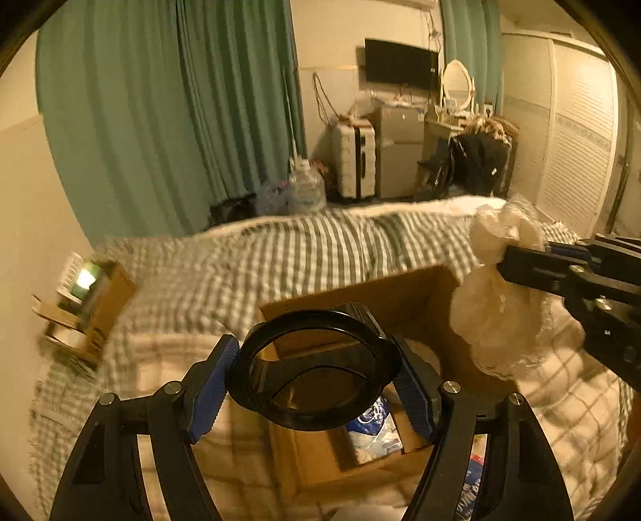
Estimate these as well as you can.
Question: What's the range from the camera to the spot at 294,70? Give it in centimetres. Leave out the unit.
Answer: 152.0

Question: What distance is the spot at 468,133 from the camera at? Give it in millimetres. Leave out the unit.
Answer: 1085

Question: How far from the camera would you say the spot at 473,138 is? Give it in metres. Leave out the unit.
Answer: 1.022

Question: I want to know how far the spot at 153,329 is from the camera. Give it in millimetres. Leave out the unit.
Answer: 284

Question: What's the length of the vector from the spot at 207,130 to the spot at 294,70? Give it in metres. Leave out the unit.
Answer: 0.902

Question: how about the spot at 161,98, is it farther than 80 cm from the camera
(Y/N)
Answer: Y.

